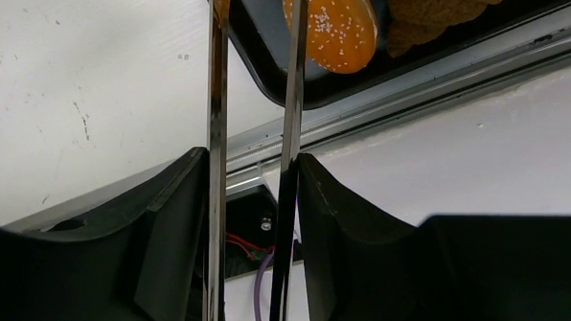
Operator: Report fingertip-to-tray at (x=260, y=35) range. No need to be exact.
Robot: 16 centimeters
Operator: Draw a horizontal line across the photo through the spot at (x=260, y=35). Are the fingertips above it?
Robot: no
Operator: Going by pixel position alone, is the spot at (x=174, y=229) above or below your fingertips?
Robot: below
